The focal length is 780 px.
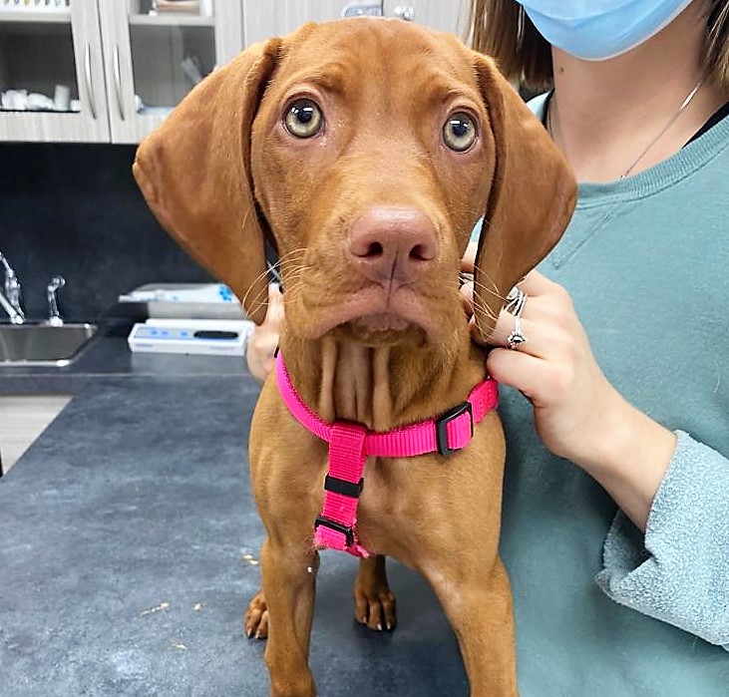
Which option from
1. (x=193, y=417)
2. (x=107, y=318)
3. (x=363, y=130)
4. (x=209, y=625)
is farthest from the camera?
(x=107, y=318)

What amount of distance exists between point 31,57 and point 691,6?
2.00m

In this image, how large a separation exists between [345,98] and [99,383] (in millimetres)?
1586

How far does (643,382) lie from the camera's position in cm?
87

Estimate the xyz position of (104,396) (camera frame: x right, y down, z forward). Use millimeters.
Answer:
(-656, 121, 1975)

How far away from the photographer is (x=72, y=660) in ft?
3.15

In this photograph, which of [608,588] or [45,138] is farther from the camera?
[45,138]

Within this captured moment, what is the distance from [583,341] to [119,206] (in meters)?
2.31

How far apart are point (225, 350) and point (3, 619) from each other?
1408mm

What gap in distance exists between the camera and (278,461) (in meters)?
0.86

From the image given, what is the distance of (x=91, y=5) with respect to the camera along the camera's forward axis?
7.21ft

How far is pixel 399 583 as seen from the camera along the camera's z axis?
3.92ft

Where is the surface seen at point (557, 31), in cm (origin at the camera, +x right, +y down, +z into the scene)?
(23, -38, 94)

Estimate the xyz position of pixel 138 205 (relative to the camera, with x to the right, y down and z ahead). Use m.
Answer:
(-0.81, -0.51, 2.79)

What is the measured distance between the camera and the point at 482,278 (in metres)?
0.79

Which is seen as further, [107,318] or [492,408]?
[107,318]

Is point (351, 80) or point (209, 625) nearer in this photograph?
point (351, 80)

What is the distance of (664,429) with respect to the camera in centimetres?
83

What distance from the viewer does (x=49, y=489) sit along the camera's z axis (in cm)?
139

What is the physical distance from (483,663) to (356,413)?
0.99 ft

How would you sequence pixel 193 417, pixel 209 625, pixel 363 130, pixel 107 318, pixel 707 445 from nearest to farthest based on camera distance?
pixel 363 130 → pixel 707 445 → pixel 209 625 → pixel 193 417 → pixel 107 318

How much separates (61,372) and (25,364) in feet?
0.47

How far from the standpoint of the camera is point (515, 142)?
30.5 inches
